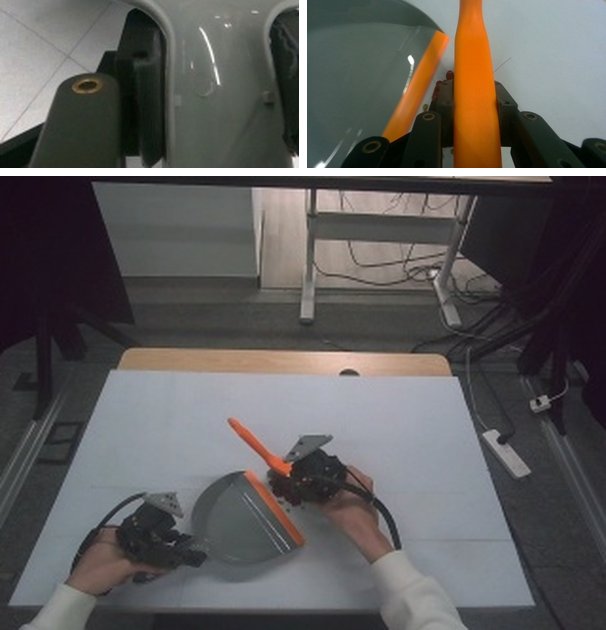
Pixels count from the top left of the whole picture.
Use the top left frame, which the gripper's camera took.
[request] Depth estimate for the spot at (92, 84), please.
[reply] ~8.1 cm.
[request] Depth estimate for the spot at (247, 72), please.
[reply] ~8.9 cm.
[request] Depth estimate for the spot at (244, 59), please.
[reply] ~9.0 cm.
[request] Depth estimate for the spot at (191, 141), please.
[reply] ~8.4 cm.
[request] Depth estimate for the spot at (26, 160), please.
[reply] ~7.6 cm.
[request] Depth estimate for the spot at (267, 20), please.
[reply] ~9.2 cm.
